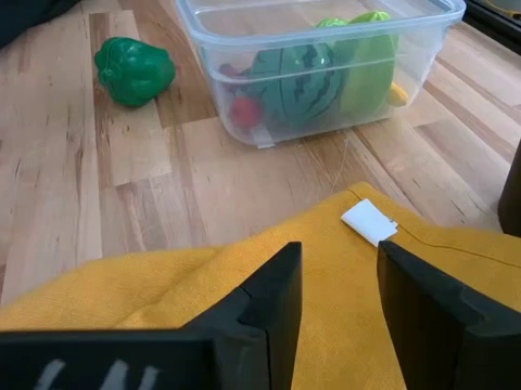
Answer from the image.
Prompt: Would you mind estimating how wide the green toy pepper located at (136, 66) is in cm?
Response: 4.8

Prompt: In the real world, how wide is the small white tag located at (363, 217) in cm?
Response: 2.4

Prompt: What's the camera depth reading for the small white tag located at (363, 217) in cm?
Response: 19.0

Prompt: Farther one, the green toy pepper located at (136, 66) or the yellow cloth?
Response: green toy pepper

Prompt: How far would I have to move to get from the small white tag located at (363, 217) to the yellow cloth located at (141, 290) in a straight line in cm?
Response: 11.1

